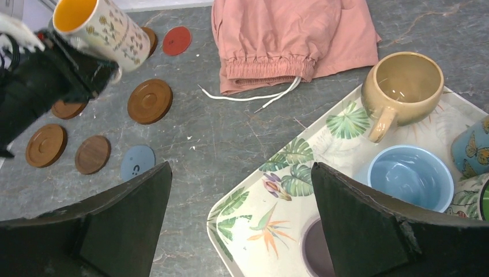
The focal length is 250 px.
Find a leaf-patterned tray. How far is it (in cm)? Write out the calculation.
Position in the image: (260, 216)
Endpoints: (219, 254), (462, 98)
Apparent span = √((462 − 219)² + (254 − 98)²) = 289 px
Actual span ≈ 44.9 cm
Distance from the camera = focal length × actual span / apparent span = 250 × 44.9 / 289 = 38.8 cm
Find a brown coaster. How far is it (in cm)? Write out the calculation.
Position in the image: (150, 101)
Endpoints: (133, 119), (167, 84)
Apparent span = √((167 − 133)² + (119 − 84)²) = 49 px
Actual span ≈ 10.8 cm
Distance from the camera = focal length × actual span / apparent span = 250 × 10.8 / 49 = 55.1 cm
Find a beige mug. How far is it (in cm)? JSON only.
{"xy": [403, 83], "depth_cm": 39.4}
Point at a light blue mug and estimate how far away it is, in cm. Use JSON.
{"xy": [406, 172], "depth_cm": 36.5}
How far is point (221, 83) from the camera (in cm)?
51.8
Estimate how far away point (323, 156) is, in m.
0.41
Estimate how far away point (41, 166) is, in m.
0.57
